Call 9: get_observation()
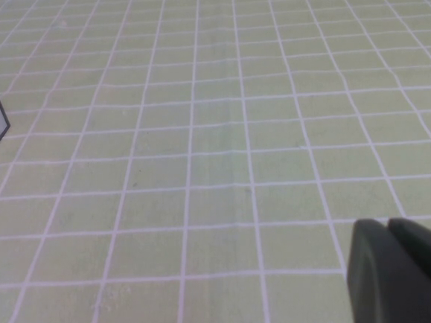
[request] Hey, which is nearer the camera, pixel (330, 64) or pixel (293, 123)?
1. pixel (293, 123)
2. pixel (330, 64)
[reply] 1.
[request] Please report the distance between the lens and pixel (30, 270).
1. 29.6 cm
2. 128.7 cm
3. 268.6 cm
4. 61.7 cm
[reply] 1.
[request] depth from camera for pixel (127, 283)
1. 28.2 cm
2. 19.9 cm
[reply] 1.
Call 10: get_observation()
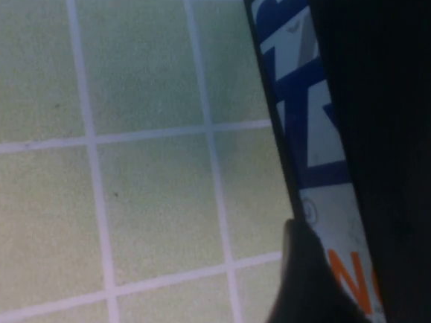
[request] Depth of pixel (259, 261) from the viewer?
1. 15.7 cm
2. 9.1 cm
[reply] 1.
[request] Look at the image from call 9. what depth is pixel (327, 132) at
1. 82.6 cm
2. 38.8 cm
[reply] 2.
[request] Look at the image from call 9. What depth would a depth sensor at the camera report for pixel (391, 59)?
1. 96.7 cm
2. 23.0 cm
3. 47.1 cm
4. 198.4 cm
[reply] 3.
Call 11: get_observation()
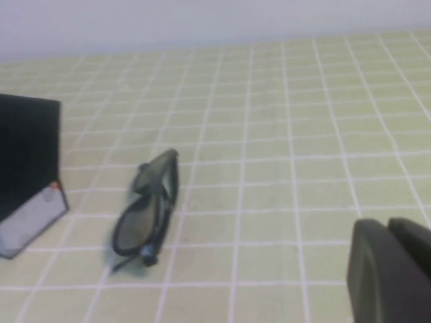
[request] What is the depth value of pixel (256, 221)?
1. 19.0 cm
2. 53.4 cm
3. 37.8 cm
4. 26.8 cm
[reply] 3.
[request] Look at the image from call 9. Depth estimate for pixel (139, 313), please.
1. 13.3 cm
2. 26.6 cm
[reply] 2.
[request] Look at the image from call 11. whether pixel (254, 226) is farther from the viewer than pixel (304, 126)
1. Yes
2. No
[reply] 2.
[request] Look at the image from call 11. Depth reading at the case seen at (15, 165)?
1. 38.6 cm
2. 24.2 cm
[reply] 1.
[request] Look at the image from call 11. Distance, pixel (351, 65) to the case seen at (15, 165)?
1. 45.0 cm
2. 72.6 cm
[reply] 1.
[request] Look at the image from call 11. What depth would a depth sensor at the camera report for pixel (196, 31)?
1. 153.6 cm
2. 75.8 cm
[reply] 2.
